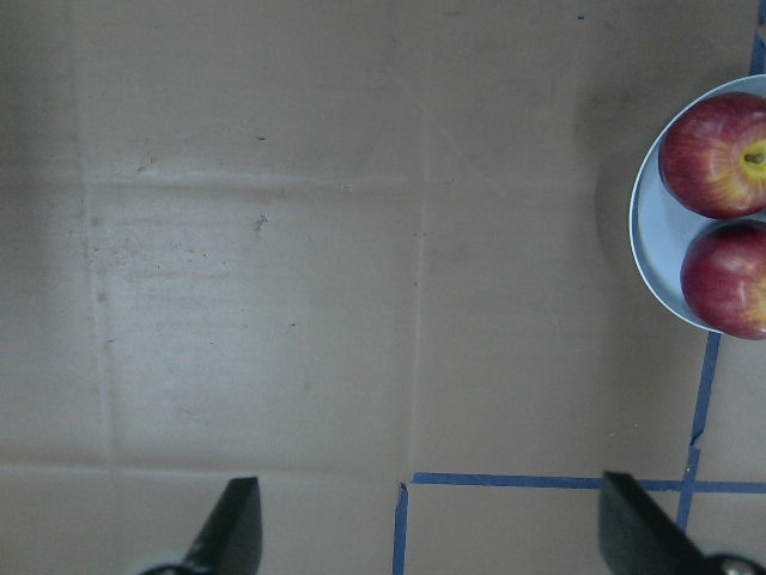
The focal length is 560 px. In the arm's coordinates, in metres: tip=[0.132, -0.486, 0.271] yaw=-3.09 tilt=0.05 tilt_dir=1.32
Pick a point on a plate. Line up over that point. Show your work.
Plate: at (663, 228)
Spot straight below the gripper: (406, 308)
Gap right in the image ≈ 0.189 m
Gap up in the image ≈ 0.058 m
Image right, in the arm's axes = (cos(yaw), sin(yaw)) = (cos(-3.09), sin(-3.09)) = (-0.999, -0.052)
Image up, in the arm's axes = (-sin(yaw), cos(yaw)) = (0.052, -0.999)
Move = gap right · image right + gap up · image up = 0.189 · (-0.999, -0.052) + 0.058 · (0.052, -0.999) = (-0.186, -0.068) m
Goal = tip + move = (0.132, -0.486) + (-0.186, -0.068) = (-0.054, -0.554) m
Length of the move = √((-0.186)² + (-0.068)²) = 0.198 m
Lined up to begin with (within 0.02 m)? 0.198 ≥ 0.02, so no
